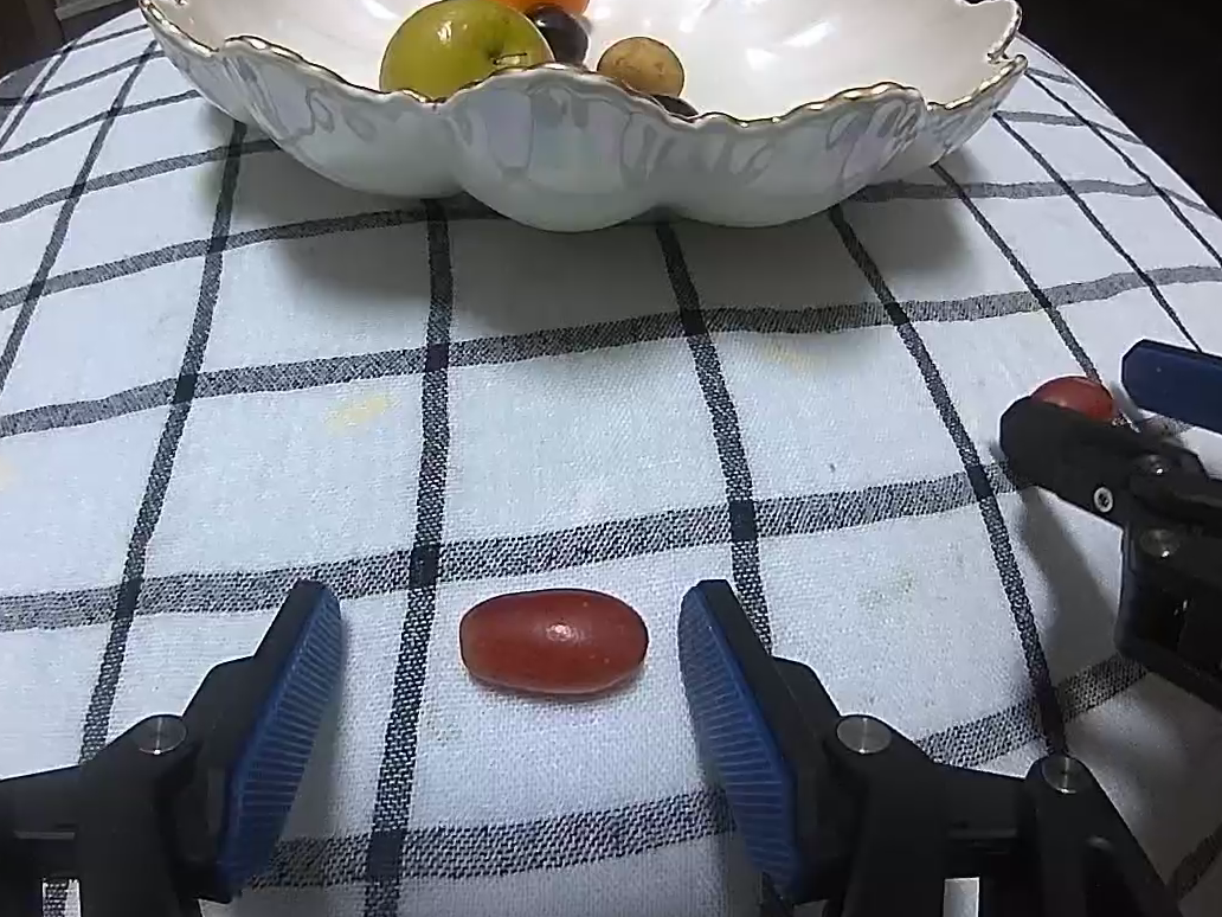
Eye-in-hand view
A ruler laid along the small red oval fruit @ 560,637 would read about 1.2 inches.
The blue-and-white checked cloth is at a depth of 6.3 inches.
Checking the white scalloped ceramic bowl against the green round apple, the farther from the camera turns out to be the white scalloped ceramic bowl.
As far as I can tell, the small red oval fruit @ 560,637 is 4.3 inches from the camera.
